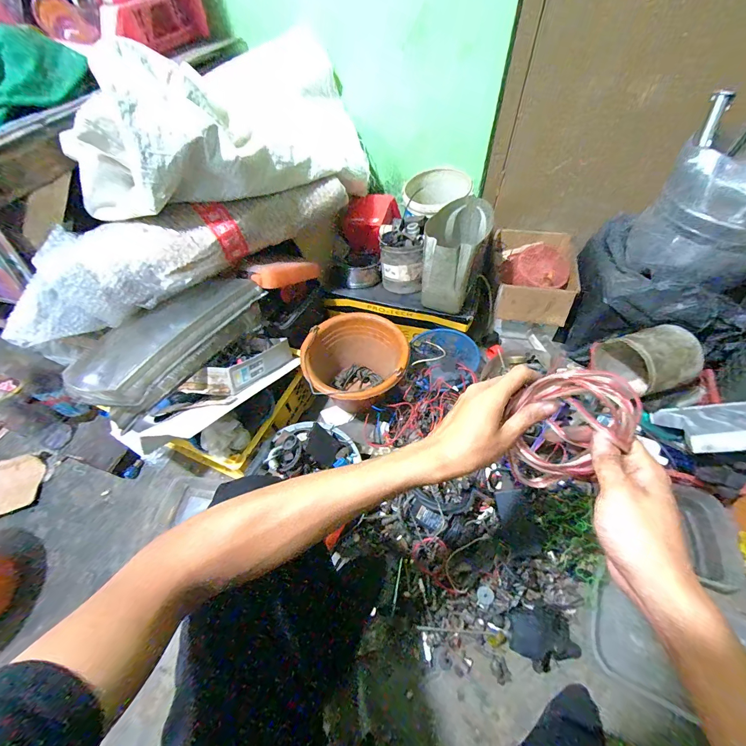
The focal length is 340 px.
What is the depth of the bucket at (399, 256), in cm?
91.3
